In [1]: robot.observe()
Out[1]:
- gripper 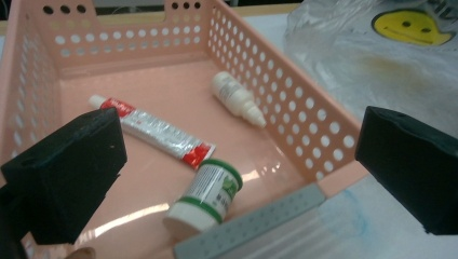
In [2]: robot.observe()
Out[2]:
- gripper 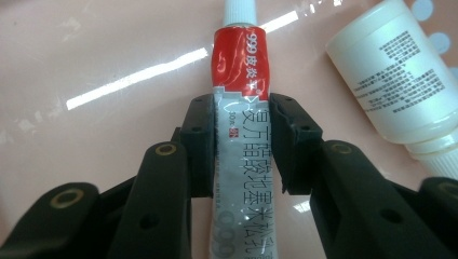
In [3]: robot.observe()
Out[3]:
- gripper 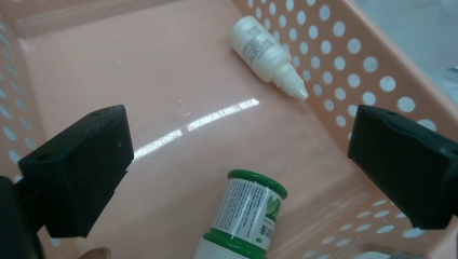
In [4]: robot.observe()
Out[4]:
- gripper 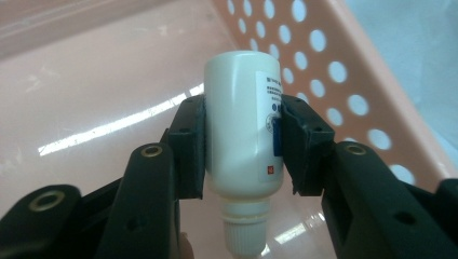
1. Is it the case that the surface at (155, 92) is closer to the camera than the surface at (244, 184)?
no
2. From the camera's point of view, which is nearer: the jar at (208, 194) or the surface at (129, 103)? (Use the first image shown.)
jar at (208, 194)
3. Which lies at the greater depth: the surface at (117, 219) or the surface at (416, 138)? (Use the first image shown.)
surface at (117, 219)
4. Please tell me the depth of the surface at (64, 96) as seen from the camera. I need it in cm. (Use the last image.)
14.6
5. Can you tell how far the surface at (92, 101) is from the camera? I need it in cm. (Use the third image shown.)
18.2
